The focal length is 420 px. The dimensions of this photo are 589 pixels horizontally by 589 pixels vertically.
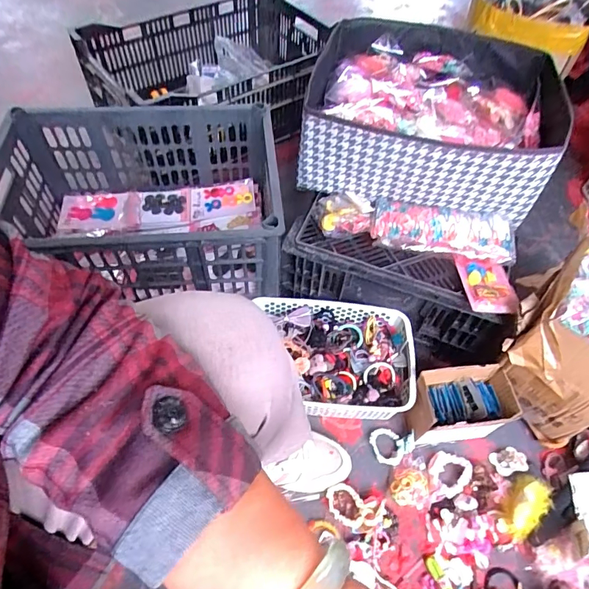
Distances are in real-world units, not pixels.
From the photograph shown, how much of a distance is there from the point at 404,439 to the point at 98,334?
0.622 meters

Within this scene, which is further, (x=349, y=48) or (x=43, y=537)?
(x=349, y=48)

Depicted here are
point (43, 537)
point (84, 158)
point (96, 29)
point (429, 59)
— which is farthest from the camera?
point (96, 29)

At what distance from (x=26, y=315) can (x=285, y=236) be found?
566 millimetres

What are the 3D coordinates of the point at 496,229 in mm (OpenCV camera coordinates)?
(334, -108, 705)

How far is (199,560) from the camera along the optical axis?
196 millimetres

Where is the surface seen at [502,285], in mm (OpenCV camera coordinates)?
(335, -15, 684)

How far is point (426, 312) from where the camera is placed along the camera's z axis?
745mm

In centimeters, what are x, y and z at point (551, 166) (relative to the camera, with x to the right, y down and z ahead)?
(38.2, -19.1, 63.3)

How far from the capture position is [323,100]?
2.458ft

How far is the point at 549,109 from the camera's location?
72.7cm

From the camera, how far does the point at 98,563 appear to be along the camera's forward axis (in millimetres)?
331

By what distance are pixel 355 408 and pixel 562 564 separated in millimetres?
372

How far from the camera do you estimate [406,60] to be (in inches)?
32.23

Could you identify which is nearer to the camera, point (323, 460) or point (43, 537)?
point (43, 537)

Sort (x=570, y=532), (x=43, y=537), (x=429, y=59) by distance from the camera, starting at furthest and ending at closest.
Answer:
(x=429, y=59) → (x=570, y=532) → (x=43, y=537)

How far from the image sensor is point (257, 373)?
306mm

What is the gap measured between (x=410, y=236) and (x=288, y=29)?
0.890 metres

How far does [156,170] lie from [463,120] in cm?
66.2

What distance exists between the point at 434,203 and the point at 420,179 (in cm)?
7.0

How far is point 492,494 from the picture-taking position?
2.264ft

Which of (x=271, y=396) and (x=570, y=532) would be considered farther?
(x=570, y=532)

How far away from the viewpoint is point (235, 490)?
204 mm
